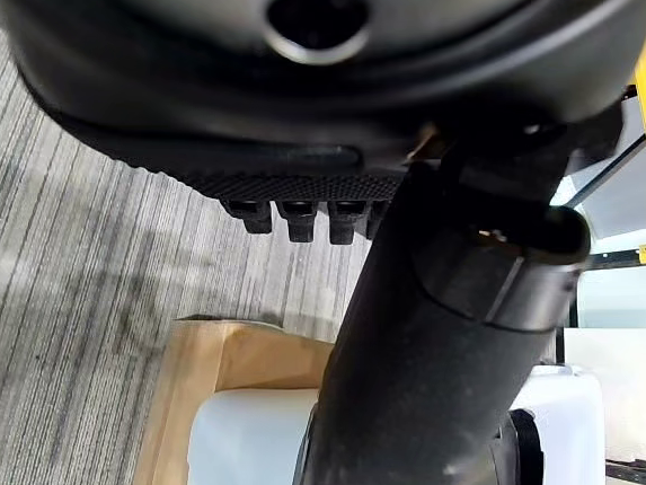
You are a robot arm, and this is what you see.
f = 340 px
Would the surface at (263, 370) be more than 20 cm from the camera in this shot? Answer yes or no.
Yes

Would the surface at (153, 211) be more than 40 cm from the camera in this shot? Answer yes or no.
Yes

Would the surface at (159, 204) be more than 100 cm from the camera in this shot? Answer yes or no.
No

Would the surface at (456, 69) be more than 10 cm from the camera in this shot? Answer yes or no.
No

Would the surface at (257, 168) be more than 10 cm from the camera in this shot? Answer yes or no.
No

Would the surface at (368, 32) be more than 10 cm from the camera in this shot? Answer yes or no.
No

